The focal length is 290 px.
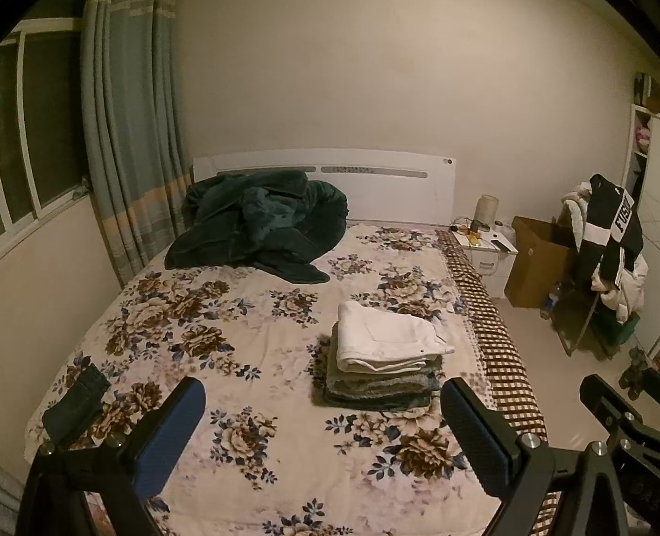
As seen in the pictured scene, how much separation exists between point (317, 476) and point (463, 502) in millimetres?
377

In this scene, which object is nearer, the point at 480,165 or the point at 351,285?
the point at 351,285

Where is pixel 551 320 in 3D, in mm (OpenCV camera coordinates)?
(1779, 369, 1782)

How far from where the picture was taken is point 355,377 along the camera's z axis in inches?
27.02

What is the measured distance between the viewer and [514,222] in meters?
1.955

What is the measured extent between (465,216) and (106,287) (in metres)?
2.469

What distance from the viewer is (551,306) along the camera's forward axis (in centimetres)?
173.1

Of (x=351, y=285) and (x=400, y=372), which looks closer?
(x=400, y=372)

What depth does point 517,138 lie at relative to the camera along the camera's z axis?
1.631m

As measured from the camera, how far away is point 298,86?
1.638m

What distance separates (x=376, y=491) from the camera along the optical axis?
51.3cm

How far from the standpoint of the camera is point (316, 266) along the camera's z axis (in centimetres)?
142.1

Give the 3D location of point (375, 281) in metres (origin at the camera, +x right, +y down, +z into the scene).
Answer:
(0.210, 0.063, 1.308)

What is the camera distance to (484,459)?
7.7cm

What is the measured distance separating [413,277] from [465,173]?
1.055 m

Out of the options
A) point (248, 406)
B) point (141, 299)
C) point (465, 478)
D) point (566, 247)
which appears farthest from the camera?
point (566, 247)

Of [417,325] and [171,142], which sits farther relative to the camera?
[171,142]

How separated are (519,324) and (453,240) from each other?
0.823 meters

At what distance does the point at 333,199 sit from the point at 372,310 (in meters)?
1.100

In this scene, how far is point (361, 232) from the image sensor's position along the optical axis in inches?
70.50

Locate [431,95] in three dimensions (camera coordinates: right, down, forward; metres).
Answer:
(0.673, -1.162, 1.591)

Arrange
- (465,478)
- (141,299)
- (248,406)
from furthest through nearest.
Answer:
1. (141,299)
2. (248,406)
3. (465,478)

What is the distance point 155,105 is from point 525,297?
2954 mm
